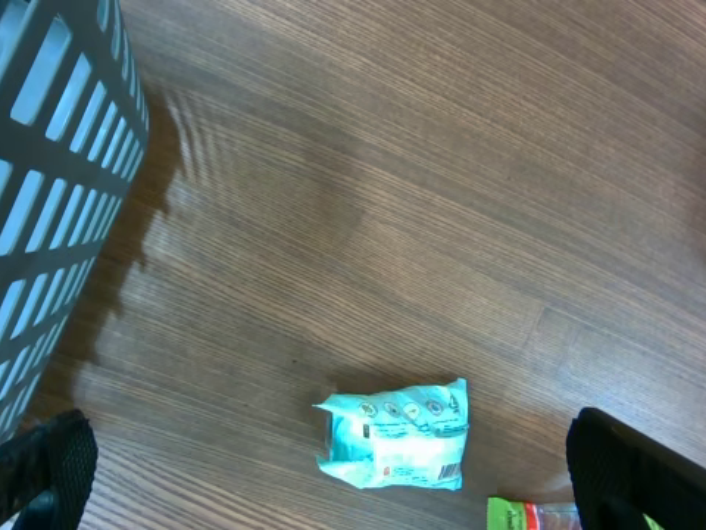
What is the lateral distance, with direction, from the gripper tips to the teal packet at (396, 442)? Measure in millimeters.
For the teal packet at (396, 442): 41 mm to the right.
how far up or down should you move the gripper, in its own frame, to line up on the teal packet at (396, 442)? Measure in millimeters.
The TCP, moving up or down in the gripper's own frame to center on the teal packet at (396, 442), needs to go 168 mm down.
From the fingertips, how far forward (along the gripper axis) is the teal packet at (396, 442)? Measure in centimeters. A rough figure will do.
16 cm more.
